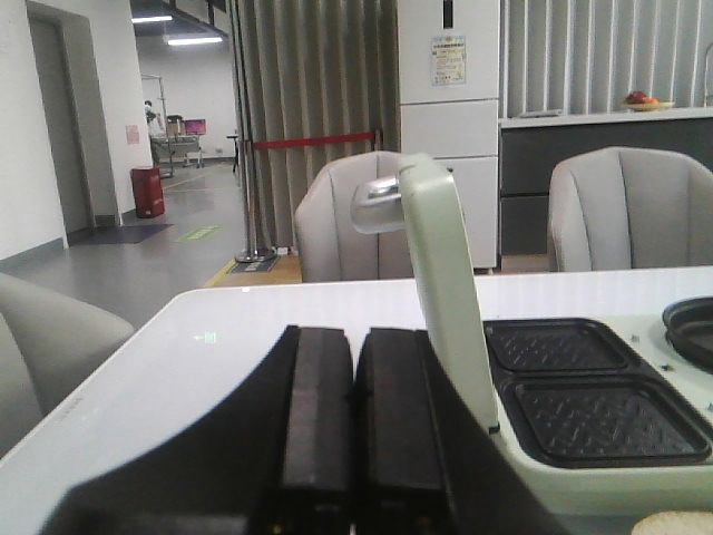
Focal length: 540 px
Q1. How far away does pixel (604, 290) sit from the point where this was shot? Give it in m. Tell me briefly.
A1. The distance from the camera to pixel (604, 290) is 0.837 m.

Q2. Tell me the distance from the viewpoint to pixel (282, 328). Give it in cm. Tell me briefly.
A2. The range from the camera to pixel (282, 328) is 76.0 cm.

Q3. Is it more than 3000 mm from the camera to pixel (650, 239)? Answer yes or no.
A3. no

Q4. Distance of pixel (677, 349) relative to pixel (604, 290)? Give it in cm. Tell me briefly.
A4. Pixel (677, 349) lies at a distance from pixel (604, 290) of about 36.4 cm.

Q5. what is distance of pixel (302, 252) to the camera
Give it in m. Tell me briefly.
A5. Pixel (302, 252) has a depth from the camera of 1.556 m.

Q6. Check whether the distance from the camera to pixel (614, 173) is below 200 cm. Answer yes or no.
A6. yes

